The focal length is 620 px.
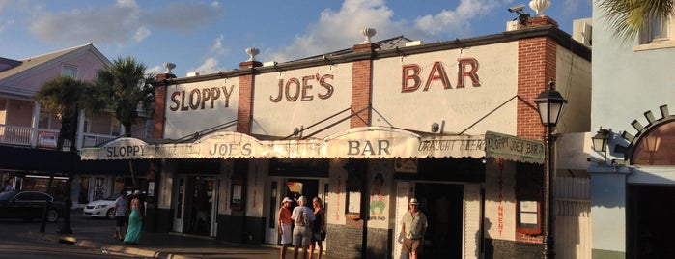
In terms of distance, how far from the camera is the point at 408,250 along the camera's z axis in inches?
488

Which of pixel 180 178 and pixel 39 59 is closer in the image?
pixel 180 178

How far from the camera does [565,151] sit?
488 inches

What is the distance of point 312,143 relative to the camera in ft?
43.1

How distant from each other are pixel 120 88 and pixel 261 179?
921 cm

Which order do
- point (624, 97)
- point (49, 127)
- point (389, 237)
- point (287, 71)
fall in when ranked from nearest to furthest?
point (624, 97), point (389, 237), point (287, 71), point (49, 127)

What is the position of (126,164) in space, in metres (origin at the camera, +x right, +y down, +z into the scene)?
(-11.75, 1.96, 34.41)

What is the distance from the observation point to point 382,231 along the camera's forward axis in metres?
14.5

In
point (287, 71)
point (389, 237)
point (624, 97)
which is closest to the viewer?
point (624, 97)

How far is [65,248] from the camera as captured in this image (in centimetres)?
1530

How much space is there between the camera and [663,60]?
11133 millimetres

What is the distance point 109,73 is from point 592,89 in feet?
59.5

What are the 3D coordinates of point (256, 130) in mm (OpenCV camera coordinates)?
(-2310, 41, 17641)

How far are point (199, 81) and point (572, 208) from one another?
12.0 meters

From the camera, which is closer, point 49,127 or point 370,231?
point 370,231

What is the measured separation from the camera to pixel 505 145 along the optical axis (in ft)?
36.1

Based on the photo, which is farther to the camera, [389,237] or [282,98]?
[282,98]

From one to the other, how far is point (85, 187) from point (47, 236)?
56.8 feet

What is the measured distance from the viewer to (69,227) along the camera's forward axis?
18.7 meters

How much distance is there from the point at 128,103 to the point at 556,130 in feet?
53.7

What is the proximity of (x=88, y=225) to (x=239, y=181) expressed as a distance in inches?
357

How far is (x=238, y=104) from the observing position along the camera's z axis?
18.2m

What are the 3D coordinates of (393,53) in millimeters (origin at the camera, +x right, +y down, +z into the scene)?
(1352, -1830, 14953)
